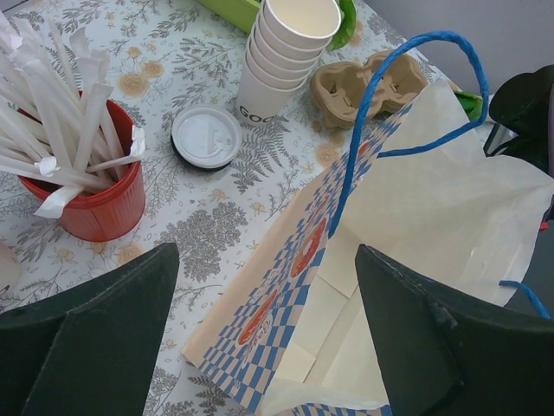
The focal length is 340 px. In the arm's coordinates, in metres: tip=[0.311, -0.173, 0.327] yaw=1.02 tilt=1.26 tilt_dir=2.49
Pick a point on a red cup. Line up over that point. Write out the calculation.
Red cup: pixel (100, 217)
Spot straight below the gripper: (193, 310)
Error right in the picture ≈ -0.107 m
Error up in the picture ≈ 0.074 m
Picture right, in the arm's axes = (cos(yaw), sin(yaw)) = (cos(1.02), sin(1.02)) = (0.523, 0.852)
Picture up, in the arm's axes = (-sin(yaw), cos(yaw)) = (-0.852, 0.523)
Move = error right * picture right + error up * picture up = -0.107 * (0.523, 0.852) + 0.074 * (-0.852, 0.523) = (-0.119, -0.052) m
New position = tip + move = (0.311, -0.173) + (-0.119, -0.052) = (0.192, -0.225) m
Distance to move = sqrt((-0.119)^2 + (-0.052)^2) = 0.130 m
Lined up before moving (within 0.02 m)? 0.130 >= 0.02, so no
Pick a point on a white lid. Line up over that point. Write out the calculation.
White lid: pixel (206, 133)
Spot straight below the gripper: (193, 310)
Error right in the picture ≈ -0.007 m (measured parallel to the ground, though from here the point appears right of the landing spot)
Error up in the picture ≈ 0.229 m
Picture right, in the arm's axes = (cos(yaw), sin(yaw)) = (cos(1.02), sin(1.02)) = (0.523, 0.852)
Picture up, in the arm's axes = (-sin(yaw), cos(yaw)) = (-0.852, 0.523)
Move = error right * picture right + error up * picture up = -0.007 * (0.523, 0.852) + 0.229 * (-0.852, 0.523) = (-0.199, 0.114) m
New position = tip + move = (0.311, -0.173) + (-0.199, 0.114) = (0.112, -0.059) m
Distance to move = sqrt((-0.199)^2 + 0.114^2) = 0.229 m
Lined up before moving (within 0.02 m)? 0.229 >= 0.02, so no
